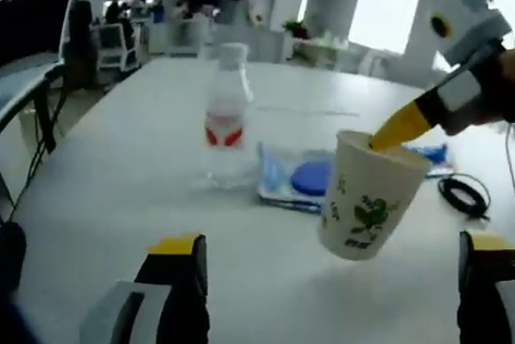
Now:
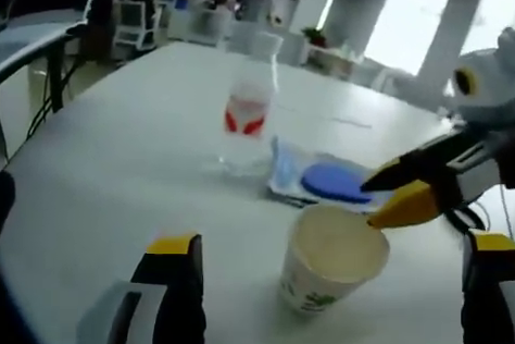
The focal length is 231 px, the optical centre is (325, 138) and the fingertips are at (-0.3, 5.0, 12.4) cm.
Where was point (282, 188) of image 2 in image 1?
[272, 192]
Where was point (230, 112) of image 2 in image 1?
[209, 127]
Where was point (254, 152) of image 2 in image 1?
[240, 162]
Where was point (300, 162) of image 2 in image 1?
[288, 164]
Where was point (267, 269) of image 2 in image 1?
[266, 274]
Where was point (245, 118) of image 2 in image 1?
[223, 130]
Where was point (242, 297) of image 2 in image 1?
[244, 305]
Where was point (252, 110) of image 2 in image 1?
[229, 123]
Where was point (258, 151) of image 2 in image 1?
[243, 160]
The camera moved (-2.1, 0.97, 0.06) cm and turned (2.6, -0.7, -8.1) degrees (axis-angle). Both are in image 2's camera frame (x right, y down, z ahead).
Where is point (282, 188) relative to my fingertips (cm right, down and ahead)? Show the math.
Match in image 1: (272, 192)
Lens distortion: too large to triangulate
Estimated depth ≈ 28.1 cm
Right of the camera = (x - centre x) * depth / focal length = (282 - 325) * 28.1 / 231 = -5.2 cm
Down from the camera = (y - centre y) * depth / focal length = (188 - 138) * 28.1 / 231 = 6.1 cm
Offset = (right, down, depth) - fingertips = (-5.2, 6.1, 28.1) - (-0.3, 5.0, 12.4) = (-4.9, 1.1, 15.7) cm
Would the fingertips close on that exact spot? no
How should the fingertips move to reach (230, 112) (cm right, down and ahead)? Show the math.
Match in image 1: (209, 127)
Lens distortion: too large to triangulate
Estimated depth ≈ 23.9 cm
Right of the camera ≈ -10.4 cm
Down from the camera ≈ -2.8 cm
Offset = (right, down, depth) - fingertips = (-10.4, -2.8, 23.9) - (-0.3, 5.0, 12.4) = (-10.1, -7.8, 11.5) cm
Would the fingertips close on that exact spot? no
